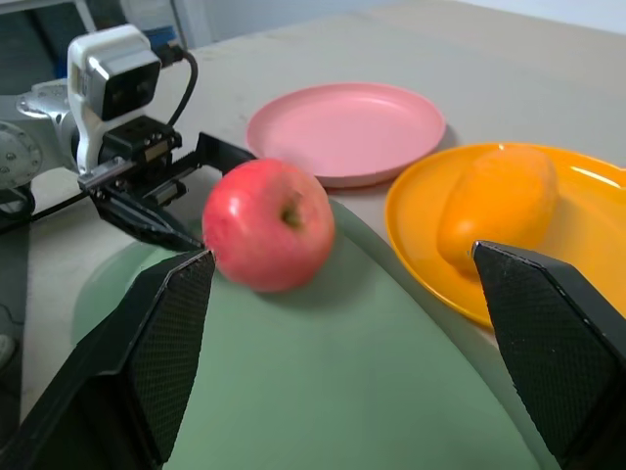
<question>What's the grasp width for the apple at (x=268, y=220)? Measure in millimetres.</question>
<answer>78 millimetres.</answer>
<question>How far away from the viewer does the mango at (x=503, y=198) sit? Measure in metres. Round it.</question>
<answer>0.22 metres.</answer>
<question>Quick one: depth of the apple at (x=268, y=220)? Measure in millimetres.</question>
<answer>213 millimetres.</answer>
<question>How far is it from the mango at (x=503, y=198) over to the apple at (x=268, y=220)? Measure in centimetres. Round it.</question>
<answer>14 centimetres.</answer>
